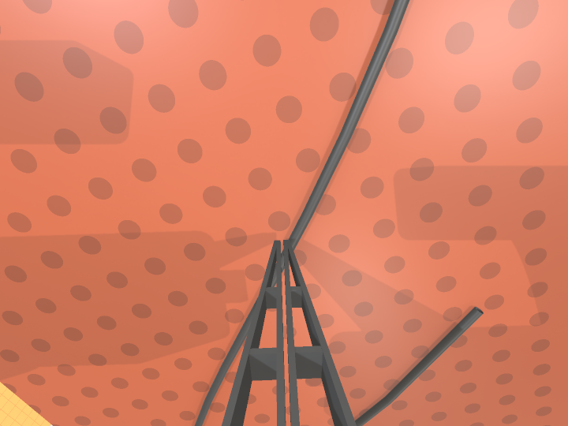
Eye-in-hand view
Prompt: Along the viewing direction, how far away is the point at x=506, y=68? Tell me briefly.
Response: Around 9.8 cm.

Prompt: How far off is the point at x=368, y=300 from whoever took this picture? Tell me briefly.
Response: About 13.8 cm from the camera.

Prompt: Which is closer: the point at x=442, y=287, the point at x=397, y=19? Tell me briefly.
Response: The point at x=397, y=19, it seems.

